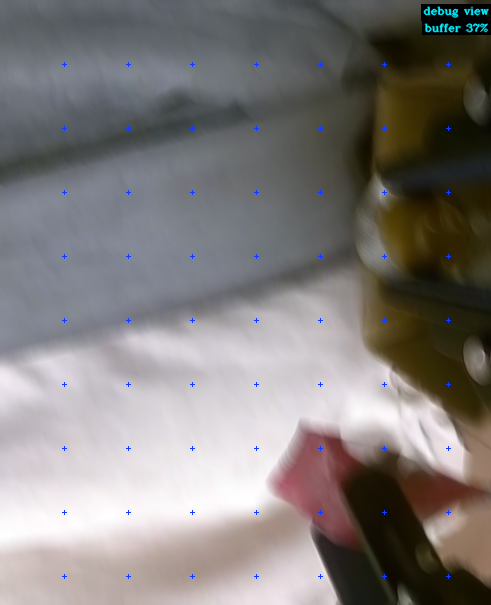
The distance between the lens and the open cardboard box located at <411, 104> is 0.309 metres.
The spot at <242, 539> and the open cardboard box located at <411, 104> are 0.438 metres apart.
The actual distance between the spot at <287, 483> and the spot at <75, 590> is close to 0.333 metres.
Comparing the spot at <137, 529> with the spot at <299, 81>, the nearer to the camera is the spot at <299, 81>.
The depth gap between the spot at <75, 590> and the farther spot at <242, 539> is 0.080 metres.
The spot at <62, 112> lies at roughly 0.228 metres from the camera.
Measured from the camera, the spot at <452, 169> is 0.082 metres away.
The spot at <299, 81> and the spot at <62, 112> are 0.163 metres apart.
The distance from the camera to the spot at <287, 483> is 0.157 metres.
